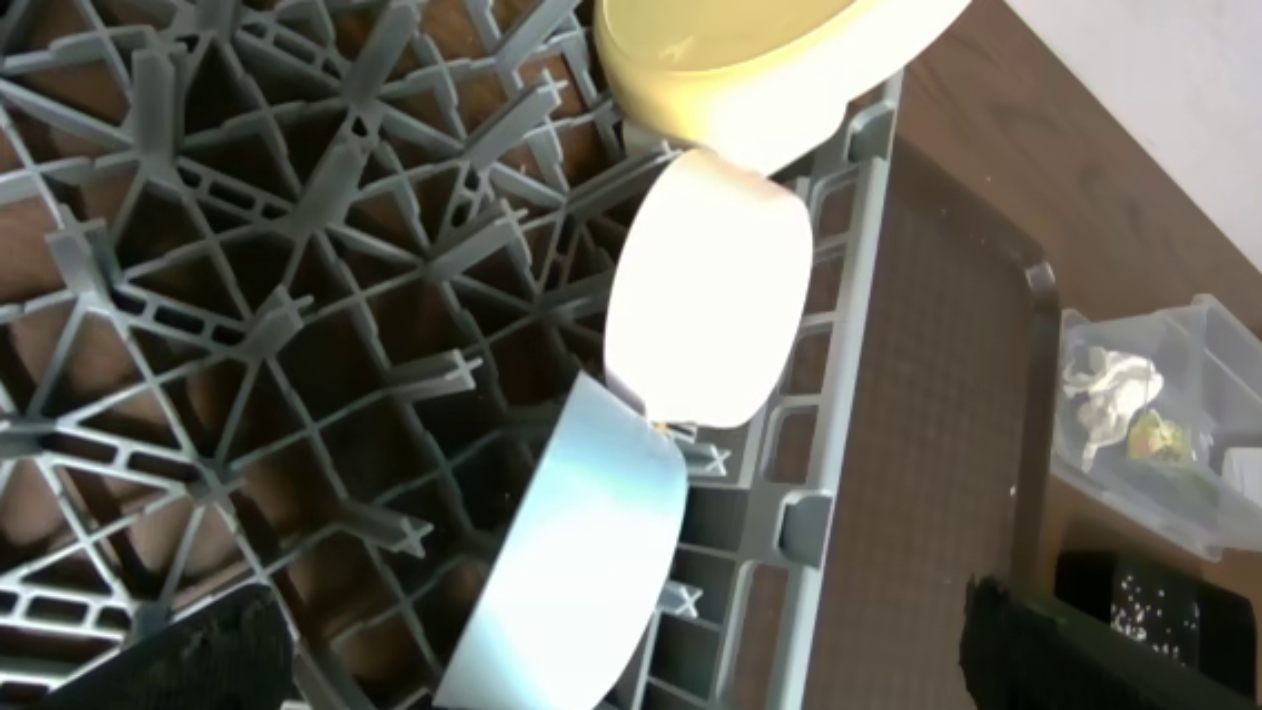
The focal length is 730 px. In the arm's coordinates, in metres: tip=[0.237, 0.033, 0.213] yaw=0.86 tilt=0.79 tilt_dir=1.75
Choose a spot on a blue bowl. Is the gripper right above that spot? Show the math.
Blue bowl: at (570, 561)
Going straight down, the gripper lands at: (304, 506)
Gap right in the picture ~ 0.048 m
Gap up in the picture ~ -0.008 m
Picture right, in the arm's axes = (cos(yaw), sin(yaw)) = (cos(0.86), sin(0.86)) = (0.652, 0.758)
Picture up, in the arm's axes = (-sin(yaw), cos(yaw)) = (-0.758, 0.652)
Move = gap right * picture right + gap up * picture up = 0.048 * (0.652, 0.758) + (-0.008) * (-0.758, 0.652) = (0.037, 0.031) m
Target = tip + move = (0.237, 0.033) + (0.037, 0.031) = (0.274, 0.064) m
Distance to move = sqrt(0.037**2 + 0.031**2) = 0.048 m
Lined up (within 0.02 m)? 0.048 >= 0.02, so no
